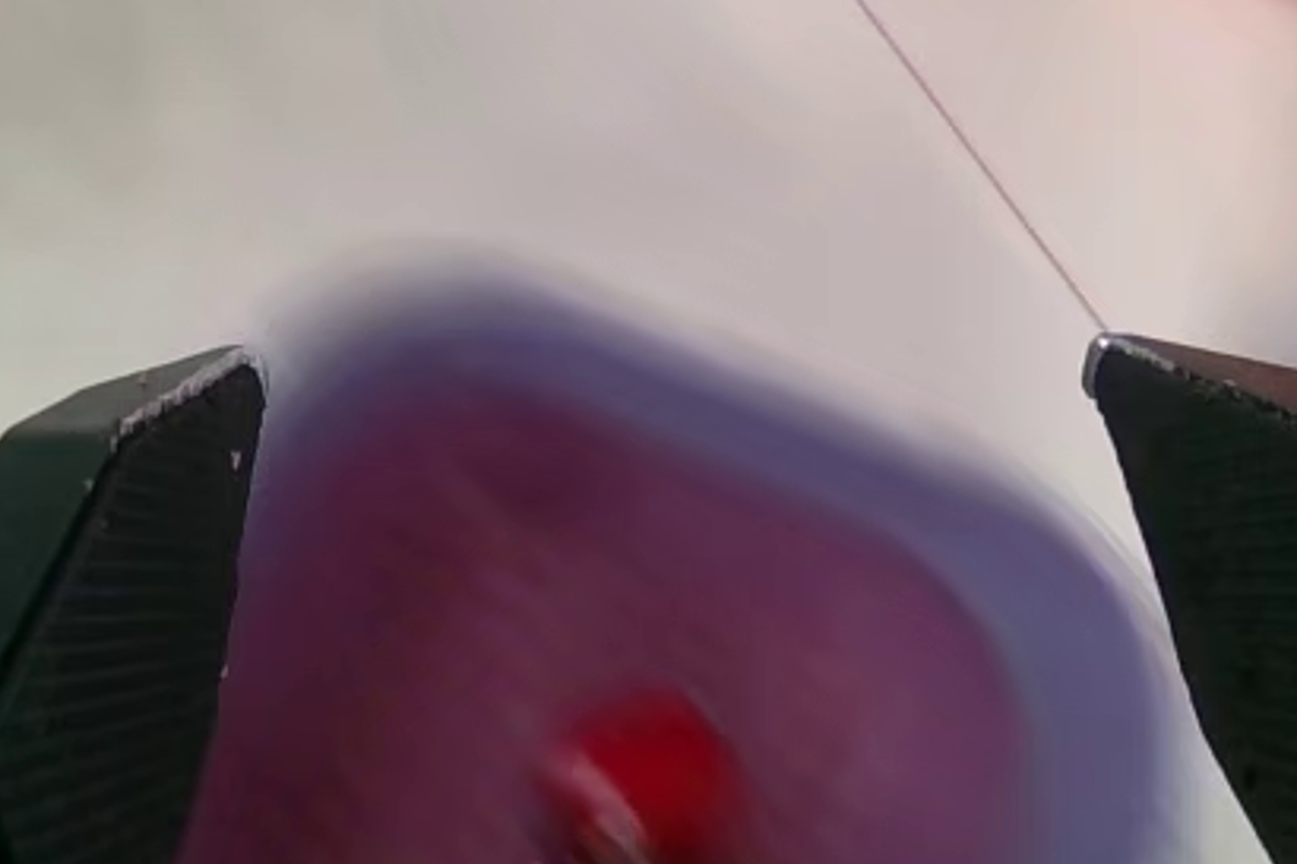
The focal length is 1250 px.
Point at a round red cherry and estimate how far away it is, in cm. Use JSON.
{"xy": [640, 783], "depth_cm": 19.6}
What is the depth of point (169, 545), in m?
0.079
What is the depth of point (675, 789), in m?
0.196
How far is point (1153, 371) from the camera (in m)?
0.093
